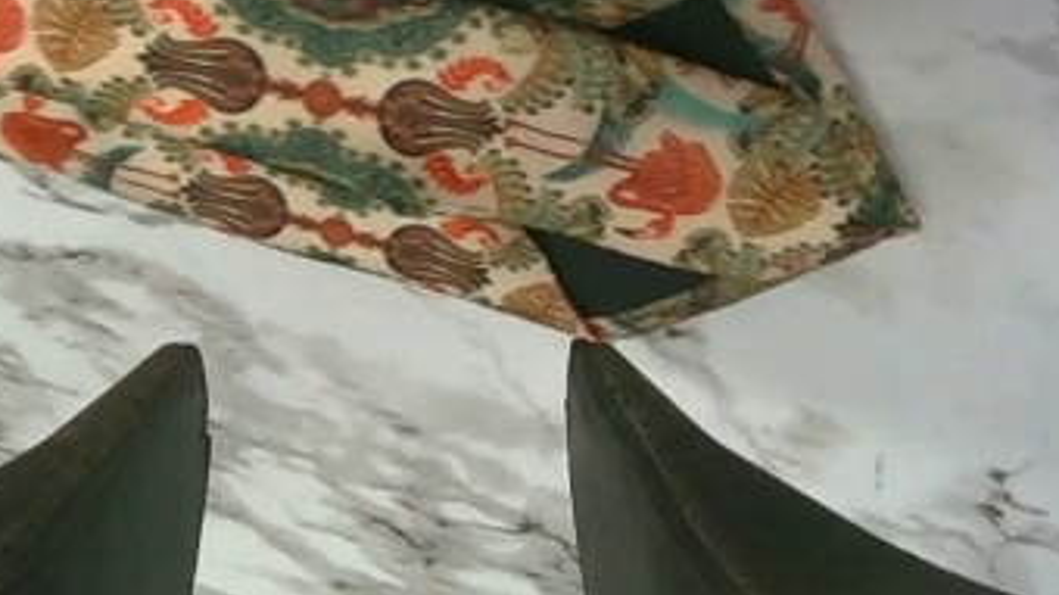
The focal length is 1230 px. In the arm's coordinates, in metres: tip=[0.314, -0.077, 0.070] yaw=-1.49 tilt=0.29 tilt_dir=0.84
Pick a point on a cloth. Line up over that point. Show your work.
Cloth: pixel (562, 113)
Going straight down, the gripper lands at: (454, 153)
Error right in the image ≈ 0.015 m
Error up in the image ≈ 0.009 m
Image right, in the arm's axes = (cos(yaw), sin(yaw)) = (cos(-1.49), sin(-1.49)) = (0.081, -0.997)
Image up, in the arm's axes = (-sin(yaw), cos(yaw)) = (0.997, 0.081)
Move = error right * image right + error up * image up = 0.015 * (0.081, -0.997) + 0.009 * (0.997, 0.081) = (0.010, -0.014) m
New position = tip + move = (0.314, -0.077) + (0.010, -0.014) = (0.324, -0.091) m
Distance to move = sqrt(0.010^2 + (-0.014)^2) = 0.017 m
Lined up before moving (within 0.02 m)? 0.017 < 0.02, so yes
